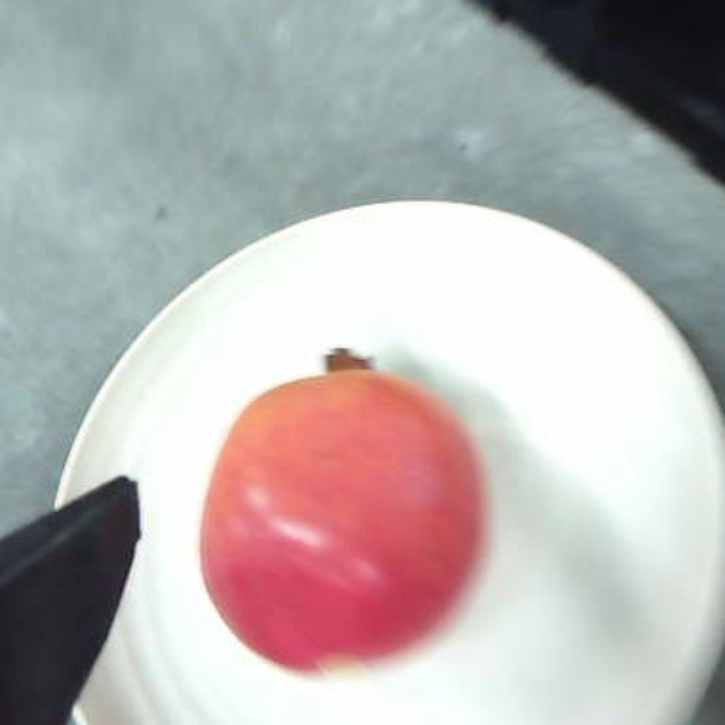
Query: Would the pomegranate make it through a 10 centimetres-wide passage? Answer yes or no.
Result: Yes.
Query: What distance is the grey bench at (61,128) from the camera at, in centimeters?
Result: The grey bench sits 36.8 centimetres from the camera.
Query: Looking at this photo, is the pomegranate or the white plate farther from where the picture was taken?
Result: Seen from the camera, of the pomegranate and the white plate the further one is the white plate.
